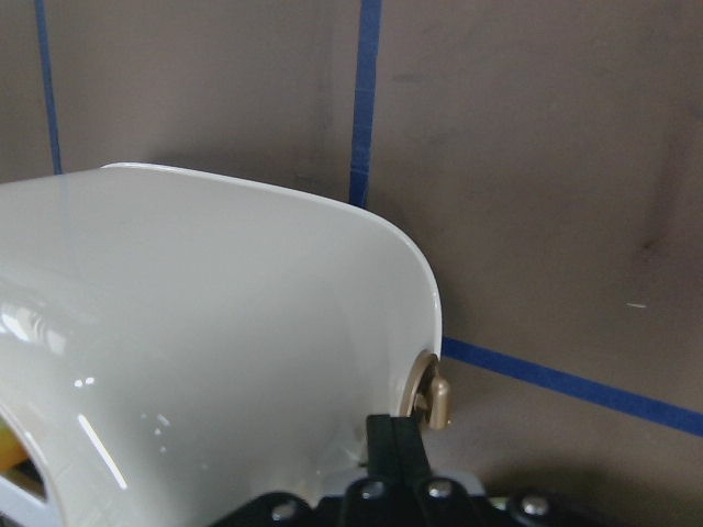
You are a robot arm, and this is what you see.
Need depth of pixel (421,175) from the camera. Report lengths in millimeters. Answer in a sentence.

Relative to the camera, pixel (421,175) sits at a depth of 227 millimeters.

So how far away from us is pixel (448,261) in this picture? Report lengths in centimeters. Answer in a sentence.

The estimated depth of pixel (448,261) from the camera is 23.1 centimeters.

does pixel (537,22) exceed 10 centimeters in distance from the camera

yes

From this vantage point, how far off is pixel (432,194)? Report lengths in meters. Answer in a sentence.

The distance between the lens and pixel (432,194) is 0.227 meters.

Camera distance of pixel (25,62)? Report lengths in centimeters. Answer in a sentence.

In this image, the depth of pixel (25,62) is roughly 34.9 centimeters.

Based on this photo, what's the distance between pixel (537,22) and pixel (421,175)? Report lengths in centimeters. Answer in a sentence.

Between pixel (537,22) and pixel (421,175), the distance is 7.4 centimeters.

